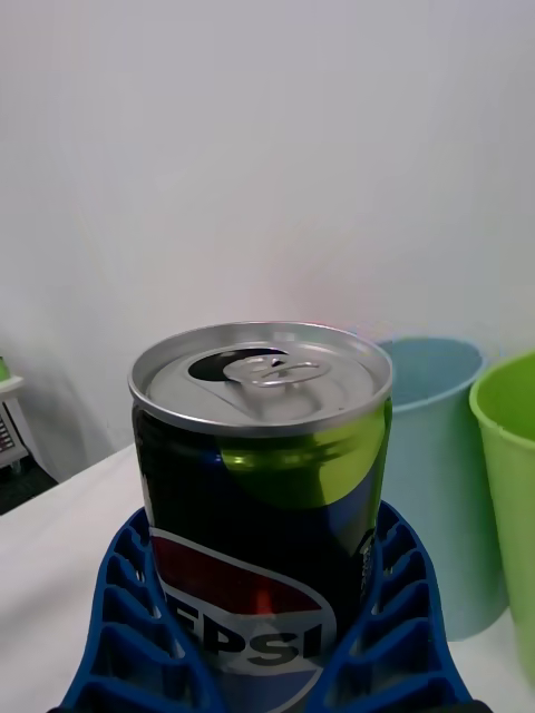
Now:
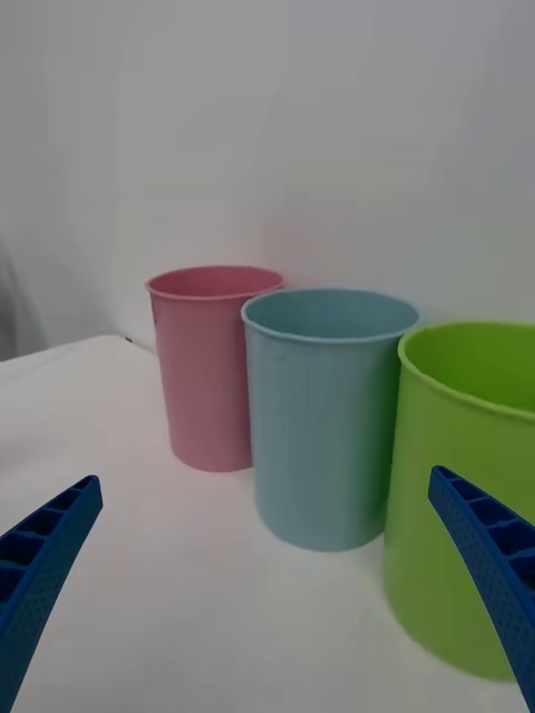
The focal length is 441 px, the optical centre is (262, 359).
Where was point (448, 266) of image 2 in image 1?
[499, 296]
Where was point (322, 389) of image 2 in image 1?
[397, 466]
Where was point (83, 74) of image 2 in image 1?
[96, 200]
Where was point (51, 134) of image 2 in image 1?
[80, 257]
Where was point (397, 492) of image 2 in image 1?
[517, 571]
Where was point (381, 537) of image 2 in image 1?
[509, 615]
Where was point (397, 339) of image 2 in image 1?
[465, 391]
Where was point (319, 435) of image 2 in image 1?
[406, 515]
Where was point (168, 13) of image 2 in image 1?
[159, 130]
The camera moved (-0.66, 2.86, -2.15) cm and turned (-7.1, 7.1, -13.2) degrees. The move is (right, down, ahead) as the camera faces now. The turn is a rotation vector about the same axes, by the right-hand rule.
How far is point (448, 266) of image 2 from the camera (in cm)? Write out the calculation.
In image 1: (499, 296)
Lens distortion: small
Without the rotation = (499, 296) rotated by (7.1, -7.1, 13.2) degrees = (450, 293)
Disparity in y = 293 − 266 = 27 px
Pixels from centre = 293 − 359 = -66 px
Depth = (focal length × move down − pixels from centre × move ahead) / disparity = (441 × 2.86 − (-66) × (-2.15)) / 27 = (1261.26 − 141.9) / 27 = 1119.36 / 27 = 41.5 cm
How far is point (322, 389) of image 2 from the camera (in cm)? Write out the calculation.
In image 1: (397, 466)
Lens distortion: small
Without the rotation = (397, 466) rotated by (7.1, -7.1, 13.2) degrees = (317, 428)
Disparity in y = 428 − 389 = 39 px
Pixels from centre = 428 − 359 = 69 px
Depth = (focal length × move down − pixels from centre × move ahead) / disparity = (441 × 2.86 − 69 × (-2.15)) / 39 = (1261.26 − (-148.35)) / 39 = 1409.61 / 39 = 36.1 cm
